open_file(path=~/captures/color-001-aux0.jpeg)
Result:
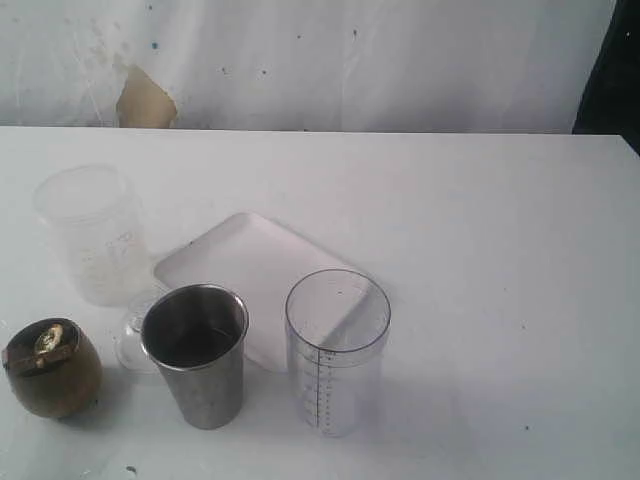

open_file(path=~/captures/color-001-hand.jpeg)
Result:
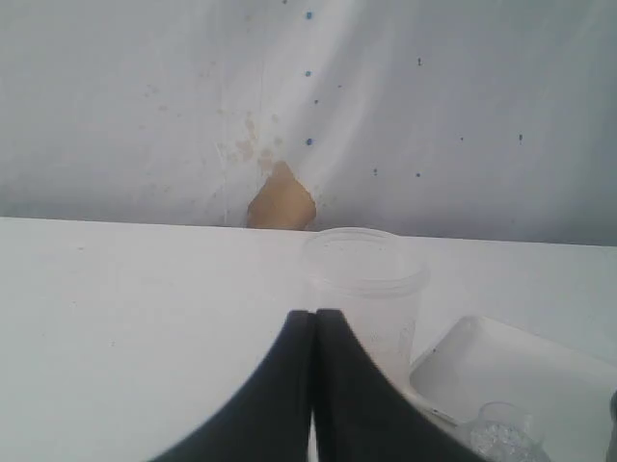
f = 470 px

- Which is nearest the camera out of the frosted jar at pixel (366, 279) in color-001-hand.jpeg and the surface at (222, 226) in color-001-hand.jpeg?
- The frosted jar at pixel (366, 279) in color-001-hand.jpeg.
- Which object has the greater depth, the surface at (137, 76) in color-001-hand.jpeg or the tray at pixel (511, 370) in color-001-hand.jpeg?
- The surface at (137, 76) in color-001-hand.jpeg.
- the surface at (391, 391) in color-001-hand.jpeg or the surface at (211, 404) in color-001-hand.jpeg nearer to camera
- The surface at (391, 391) in color-001-hand.jpeg.
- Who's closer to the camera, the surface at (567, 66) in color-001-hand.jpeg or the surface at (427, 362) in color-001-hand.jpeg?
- The surface at (427, 362) in color-001-hand.jpeg.
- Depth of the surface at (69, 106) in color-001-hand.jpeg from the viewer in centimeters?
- 69.9 cm.
